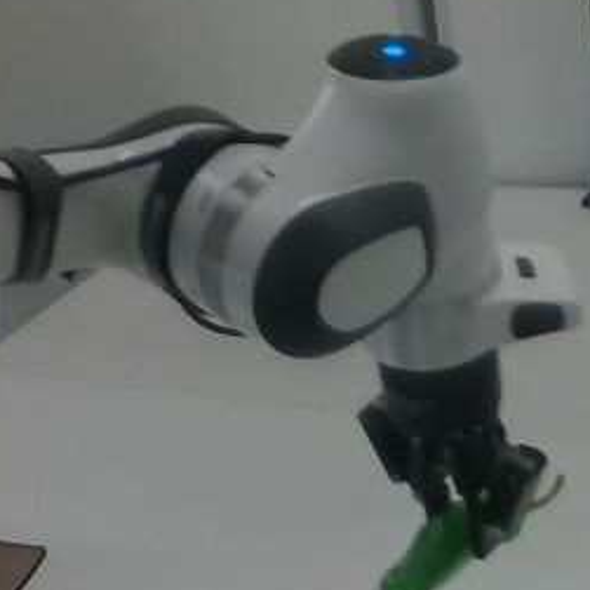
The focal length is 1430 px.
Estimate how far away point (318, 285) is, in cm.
70.0
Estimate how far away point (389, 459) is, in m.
0.951
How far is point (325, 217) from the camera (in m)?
0.698
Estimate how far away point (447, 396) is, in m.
0.843
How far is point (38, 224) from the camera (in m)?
0.712
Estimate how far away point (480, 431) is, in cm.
87.3
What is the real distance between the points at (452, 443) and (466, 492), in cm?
3.6
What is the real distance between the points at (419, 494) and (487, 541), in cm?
5.5
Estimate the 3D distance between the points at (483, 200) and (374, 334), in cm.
10.2
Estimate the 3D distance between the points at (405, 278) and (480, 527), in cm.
24.6
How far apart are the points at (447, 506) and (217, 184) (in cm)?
32.6
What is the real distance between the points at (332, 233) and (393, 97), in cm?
7.7
